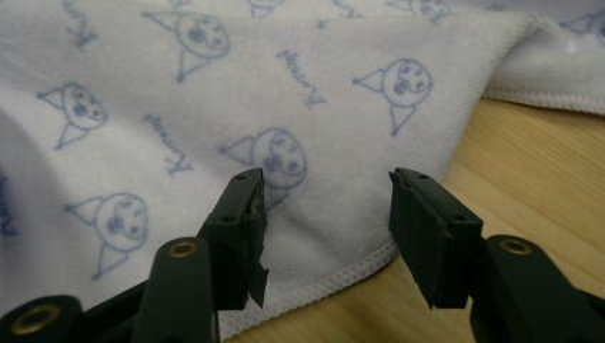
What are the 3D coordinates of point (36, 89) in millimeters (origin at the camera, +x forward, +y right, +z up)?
(156, -135, 42)

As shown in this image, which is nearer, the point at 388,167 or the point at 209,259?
the point at 209,259

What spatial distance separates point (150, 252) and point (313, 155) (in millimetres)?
83

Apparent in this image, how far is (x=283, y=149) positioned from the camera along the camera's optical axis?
142mm

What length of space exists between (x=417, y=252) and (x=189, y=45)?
142 mm

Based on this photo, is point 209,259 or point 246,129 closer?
point 209,259

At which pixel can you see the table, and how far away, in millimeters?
[542,172], 161 millimeters

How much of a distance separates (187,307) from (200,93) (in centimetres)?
12.1

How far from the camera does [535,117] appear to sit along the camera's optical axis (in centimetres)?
16.9

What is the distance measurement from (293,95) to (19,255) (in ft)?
0.46

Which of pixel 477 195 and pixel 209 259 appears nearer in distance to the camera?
pixel 209 259

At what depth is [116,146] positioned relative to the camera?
0.15m

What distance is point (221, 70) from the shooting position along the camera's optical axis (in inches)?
6.10

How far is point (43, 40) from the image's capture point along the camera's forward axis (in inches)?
6.07

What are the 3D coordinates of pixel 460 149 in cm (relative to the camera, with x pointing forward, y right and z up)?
(16.4, 8.4, 1.2)

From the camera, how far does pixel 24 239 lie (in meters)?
0.13

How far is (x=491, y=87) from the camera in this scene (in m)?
0.17

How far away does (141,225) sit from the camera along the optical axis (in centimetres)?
13.6
